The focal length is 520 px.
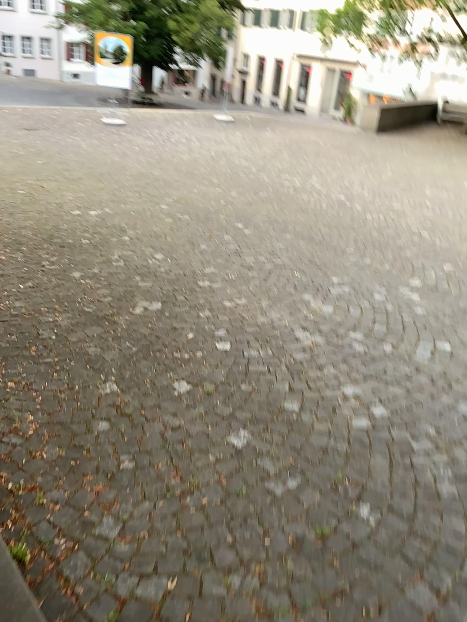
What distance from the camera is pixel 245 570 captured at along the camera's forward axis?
6.12ft

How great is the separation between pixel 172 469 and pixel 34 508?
59cm

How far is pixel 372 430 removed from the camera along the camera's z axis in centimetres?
264

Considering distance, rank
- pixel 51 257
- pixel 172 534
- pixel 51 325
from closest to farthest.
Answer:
pixel 172 534 → pixel 51 325 → pixel 51 257

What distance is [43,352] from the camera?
317 centimetres

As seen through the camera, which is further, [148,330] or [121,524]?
[148,330]

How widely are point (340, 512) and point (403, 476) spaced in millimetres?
396

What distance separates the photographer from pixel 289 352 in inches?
131

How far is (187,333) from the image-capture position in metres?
3.50

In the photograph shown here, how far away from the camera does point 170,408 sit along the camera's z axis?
8.96ft

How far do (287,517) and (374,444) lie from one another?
66cm

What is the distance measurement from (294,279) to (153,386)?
2.06 metres

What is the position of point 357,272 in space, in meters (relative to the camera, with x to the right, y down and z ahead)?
(1.16, -0.35, 4.89)

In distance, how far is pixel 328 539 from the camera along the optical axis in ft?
6.61

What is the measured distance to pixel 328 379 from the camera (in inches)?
121

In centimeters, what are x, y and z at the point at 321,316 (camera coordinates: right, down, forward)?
(65, 5, 389)

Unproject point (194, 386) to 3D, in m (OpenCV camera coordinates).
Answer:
(-0.23, 0.44, 2.93)

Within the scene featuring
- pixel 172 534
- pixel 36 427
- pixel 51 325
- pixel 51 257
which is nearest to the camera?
pixel 172 534

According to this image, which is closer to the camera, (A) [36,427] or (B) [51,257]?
(A) [36,427]

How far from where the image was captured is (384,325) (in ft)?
12.5

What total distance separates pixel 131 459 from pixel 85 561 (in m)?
0.55

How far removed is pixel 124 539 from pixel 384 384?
1754 mm
